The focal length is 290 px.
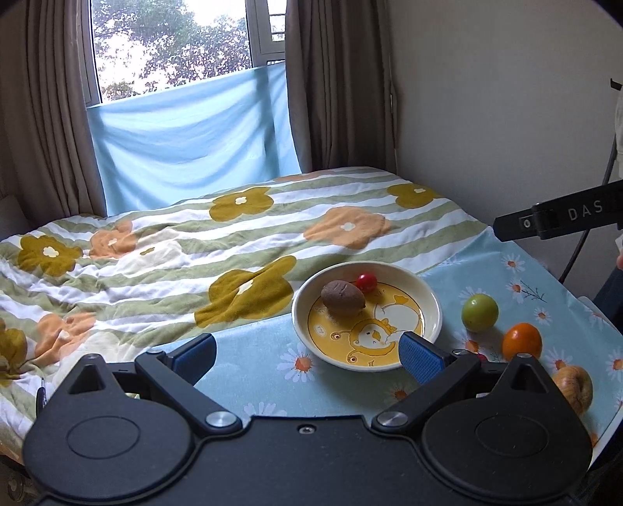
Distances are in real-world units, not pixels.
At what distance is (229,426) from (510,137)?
1.170 m

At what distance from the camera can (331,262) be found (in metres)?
0.800

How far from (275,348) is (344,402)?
0.395 feet

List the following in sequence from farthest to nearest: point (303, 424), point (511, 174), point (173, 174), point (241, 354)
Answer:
1. point (173, 174)
2. point (511, 174)
3. point (241, 354)
4. point (303, 424)

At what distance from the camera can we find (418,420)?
0.061 m

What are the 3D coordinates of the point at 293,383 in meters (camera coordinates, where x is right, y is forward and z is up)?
(-0.017, 0.332, -0.137)

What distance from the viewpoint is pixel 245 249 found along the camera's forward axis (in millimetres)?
915

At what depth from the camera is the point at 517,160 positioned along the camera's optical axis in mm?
789

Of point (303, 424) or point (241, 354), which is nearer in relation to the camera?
point (303, 424)

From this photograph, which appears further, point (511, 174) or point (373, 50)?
point (373, 50)

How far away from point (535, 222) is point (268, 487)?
0.179 m

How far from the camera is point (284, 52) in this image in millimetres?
1134

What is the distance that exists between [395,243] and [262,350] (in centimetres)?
61.7

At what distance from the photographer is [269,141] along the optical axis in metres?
1.522

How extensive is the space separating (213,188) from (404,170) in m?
1.072

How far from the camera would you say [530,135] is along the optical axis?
2.265 ft

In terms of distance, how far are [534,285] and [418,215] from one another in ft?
1.988

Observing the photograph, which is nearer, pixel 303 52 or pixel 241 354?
pixel 241 354

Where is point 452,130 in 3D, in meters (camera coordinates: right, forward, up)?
(0.637, 1.045, 0.611)

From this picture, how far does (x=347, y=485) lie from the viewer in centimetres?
4.3

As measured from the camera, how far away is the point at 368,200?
1117 mm

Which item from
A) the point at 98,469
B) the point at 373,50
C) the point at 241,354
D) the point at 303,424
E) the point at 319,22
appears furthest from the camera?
the point at 373,50

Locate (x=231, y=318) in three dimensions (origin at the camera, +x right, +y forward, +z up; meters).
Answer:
(-0.175, 0.654, -0.112)
